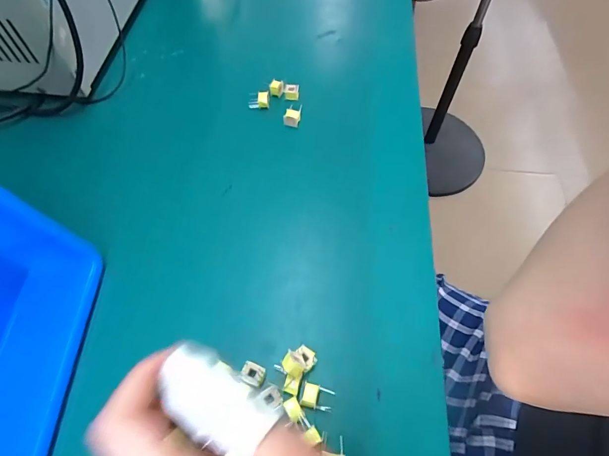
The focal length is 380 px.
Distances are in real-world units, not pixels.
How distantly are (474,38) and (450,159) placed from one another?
1.283ft

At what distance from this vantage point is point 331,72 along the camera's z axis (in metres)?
0.501

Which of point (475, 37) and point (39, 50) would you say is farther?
point (475, 37)

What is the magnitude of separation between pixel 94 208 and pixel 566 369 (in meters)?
0.410

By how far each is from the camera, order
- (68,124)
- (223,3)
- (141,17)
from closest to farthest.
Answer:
(68,124) < (141,17) < (223,3)

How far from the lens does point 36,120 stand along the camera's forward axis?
424 mm

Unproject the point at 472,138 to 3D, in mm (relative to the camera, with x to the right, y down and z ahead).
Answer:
(594, -316, 1328)

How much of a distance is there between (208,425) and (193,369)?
0.023m

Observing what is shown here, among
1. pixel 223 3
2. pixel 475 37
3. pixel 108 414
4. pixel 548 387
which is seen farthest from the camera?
pixel 475 37

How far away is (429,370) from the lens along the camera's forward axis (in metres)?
0.287

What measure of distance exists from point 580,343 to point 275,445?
0.129 meters

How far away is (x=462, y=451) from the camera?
0.356m

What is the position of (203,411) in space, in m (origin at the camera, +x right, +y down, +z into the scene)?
(-0.041, 0.074, 0.152)

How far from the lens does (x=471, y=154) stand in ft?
4.244

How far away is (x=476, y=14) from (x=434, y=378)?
1014 mm

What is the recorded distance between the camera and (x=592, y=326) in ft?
0.482

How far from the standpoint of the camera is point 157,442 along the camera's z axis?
0.139 metres

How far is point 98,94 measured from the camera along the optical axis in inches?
17.67

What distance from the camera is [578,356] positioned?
0.510 ft

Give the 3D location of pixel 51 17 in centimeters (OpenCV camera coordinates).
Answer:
(-24.4, -20.3, 36.3)

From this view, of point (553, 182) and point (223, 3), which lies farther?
point (553, 182)

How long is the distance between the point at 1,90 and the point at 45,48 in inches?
4.53

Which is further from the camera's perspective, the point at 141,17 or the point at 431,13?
the point at 431,13
